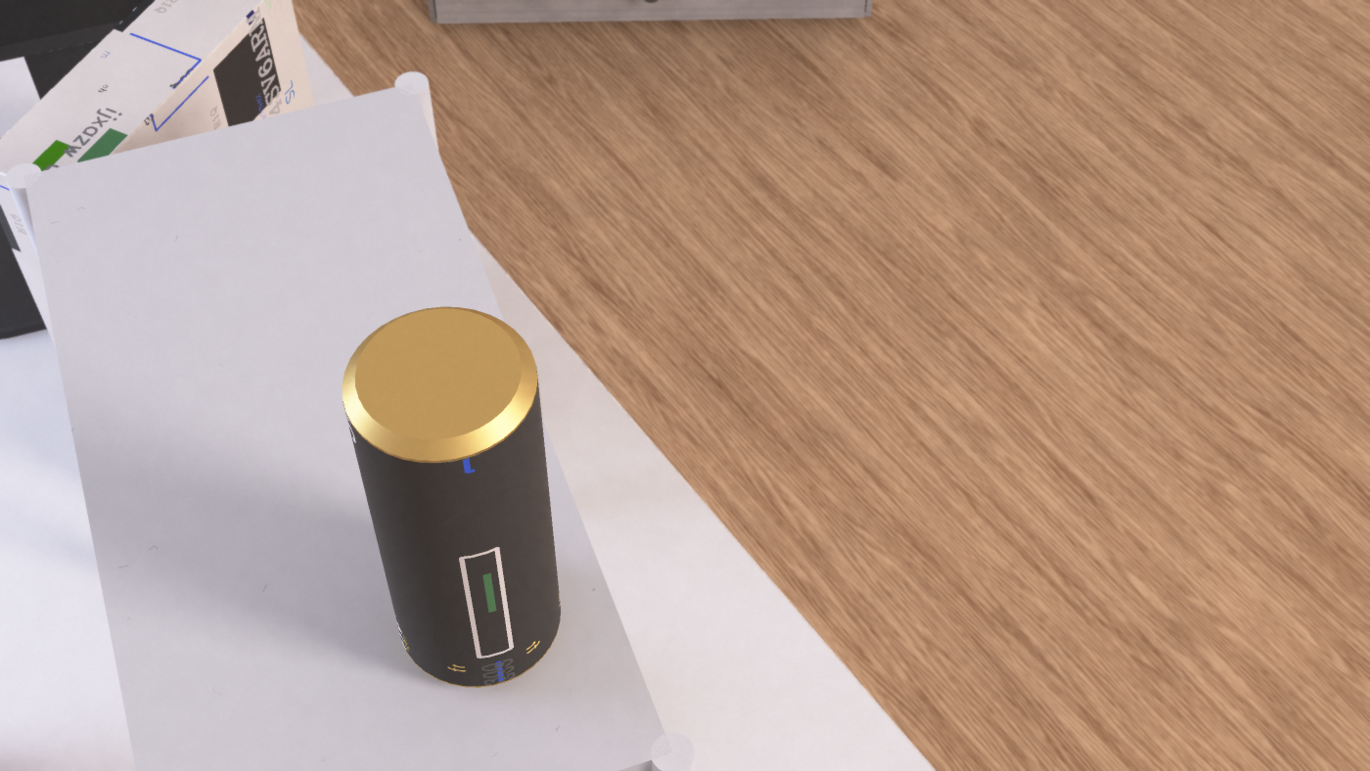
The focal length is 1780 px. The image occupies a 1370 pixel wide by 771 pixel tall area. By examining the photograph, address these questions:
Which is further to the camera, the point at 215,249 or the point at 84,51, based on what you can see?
the point at 84,51

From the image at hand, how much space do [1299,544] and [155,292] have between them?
4.398ft

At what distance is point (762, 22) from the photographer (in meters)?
2.193

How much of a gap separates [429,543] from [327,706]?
9.8cm

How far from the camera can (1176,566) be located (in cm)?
171.8

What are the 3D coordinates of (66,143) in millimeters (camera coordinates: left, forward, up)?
(280, 806, 110)

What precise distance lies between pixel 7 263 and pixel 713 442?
0.840 m

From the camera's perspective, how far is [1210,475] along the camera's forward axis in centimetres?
178.3

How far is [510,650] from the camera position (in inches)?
21.87

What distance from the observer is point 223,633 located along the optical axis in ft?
1.917

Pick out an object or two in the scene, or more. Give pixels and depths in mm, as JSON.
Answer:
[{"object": "can", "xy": [458, 490], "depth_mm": 480}]

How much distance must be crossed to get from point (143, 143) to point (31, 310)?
31.2cm

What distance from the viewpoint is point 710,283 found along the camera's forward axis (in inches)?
76.13

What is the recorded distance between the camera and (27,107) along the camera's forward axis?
1.208 m

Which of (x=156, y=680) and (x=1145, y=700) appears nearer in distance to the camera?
(x=156, y=680)

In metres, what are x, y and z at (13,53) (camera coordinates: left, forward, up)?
(0.387, 1.025, 0.191)

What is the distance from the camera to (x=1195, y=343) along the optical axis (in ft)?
6.186

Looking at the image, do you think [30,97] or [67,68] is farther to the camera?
[30,97]
